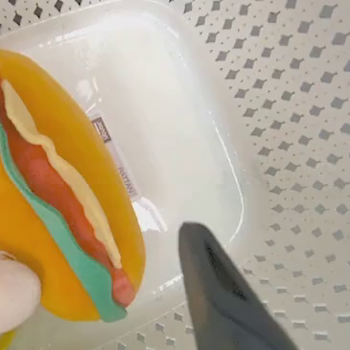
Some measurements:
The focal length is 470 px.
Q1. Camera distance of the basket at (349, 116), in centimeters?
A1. It's roughly 22.8 cm from the lens.

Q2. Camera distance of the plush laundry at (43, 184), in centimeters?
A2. It's roughly 19.1 cm from the lens.

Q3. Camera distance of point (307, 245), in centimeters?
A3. It's roughly 25.8 cm from the lens.

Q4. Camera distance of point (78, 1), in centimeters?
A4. It's roughly 26.4 cm from the lens.

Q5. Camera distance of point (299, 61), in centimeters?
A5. It's roughly 24.2 cm from the lens.

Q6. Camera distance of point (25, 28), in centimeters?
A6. It's roughly 26.4 cm from the lens.

